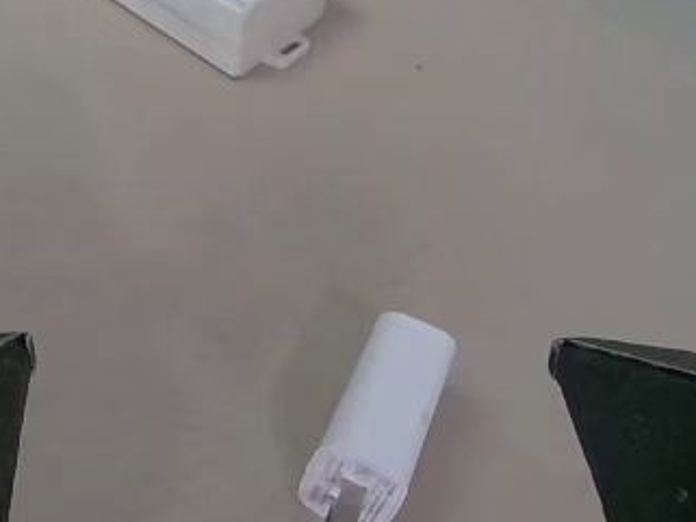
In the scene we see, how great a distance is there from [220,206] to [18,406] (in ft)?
0.62

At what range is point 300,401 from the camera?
246 millimetres

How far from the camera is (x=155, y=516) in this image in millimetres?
215

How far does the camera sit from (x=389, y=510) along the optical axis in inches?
8.56

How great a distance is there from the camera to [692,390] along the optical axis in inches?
3.15

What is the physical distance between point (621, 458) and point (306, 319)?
17.5 cm

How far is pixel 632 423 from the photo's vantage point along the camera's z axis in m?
0.09

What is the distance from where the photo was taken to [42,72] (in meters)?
0.30

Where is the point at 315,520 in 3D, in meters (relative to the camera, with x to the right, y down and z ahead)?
(-0.009, 0.068, 0.224)

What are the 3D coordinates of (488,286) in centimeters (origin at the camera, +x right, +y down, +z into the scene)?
(4.4, 0.8, 28.5)

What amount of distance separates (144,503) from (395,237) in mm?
123

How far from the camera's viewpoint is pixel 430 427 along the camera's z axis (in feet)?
0.81

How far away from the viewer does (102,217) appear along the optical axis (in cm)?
26.8

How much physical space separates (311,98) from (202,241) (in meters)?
0.08

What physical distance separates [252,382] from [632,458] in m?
0.17

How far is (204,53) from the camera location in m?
0.31

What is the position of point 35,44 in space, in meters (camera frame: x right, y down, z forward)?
(-0.115, -0.081, 0.305)

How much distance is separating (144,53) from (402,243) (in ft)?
0.40
